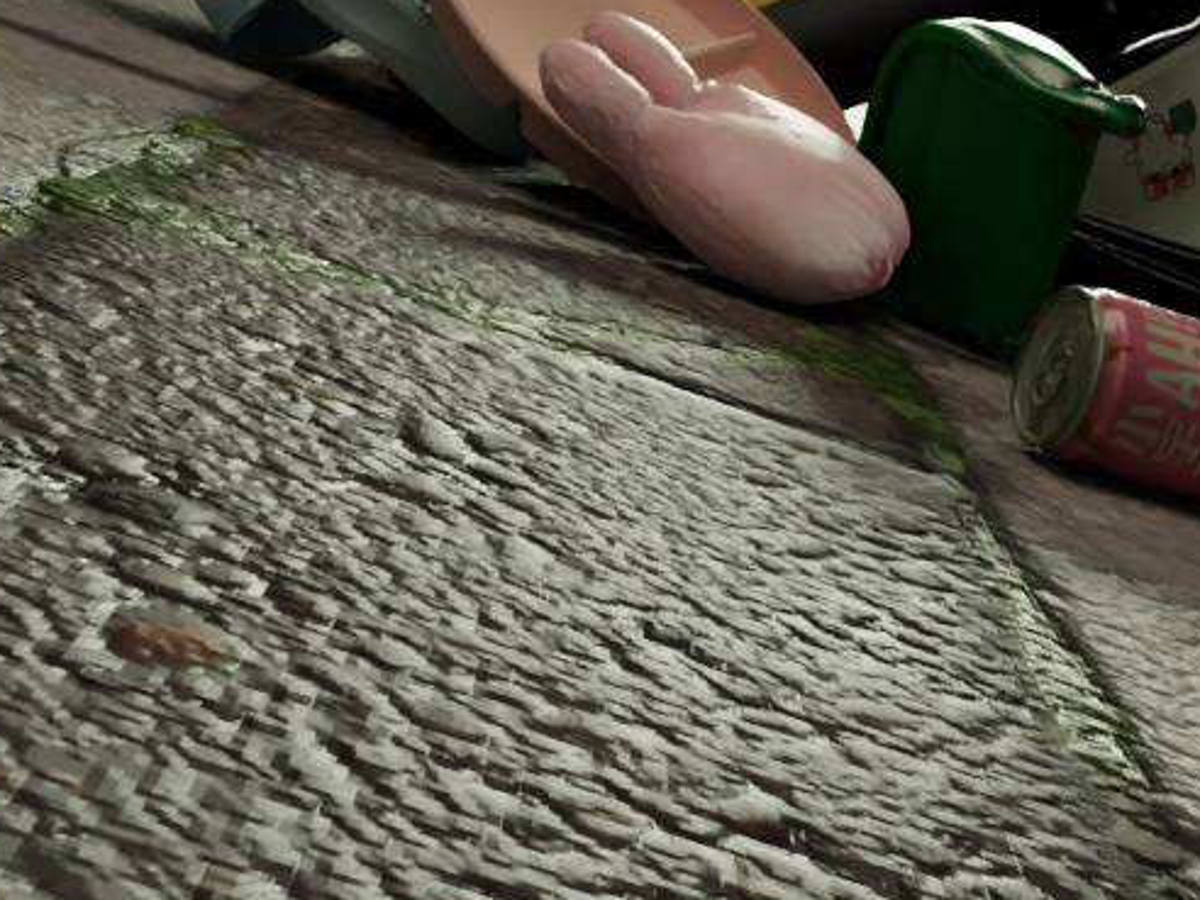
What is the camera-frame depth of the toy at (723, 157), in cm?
87.7
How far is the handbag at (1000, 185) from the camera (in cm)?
92.7
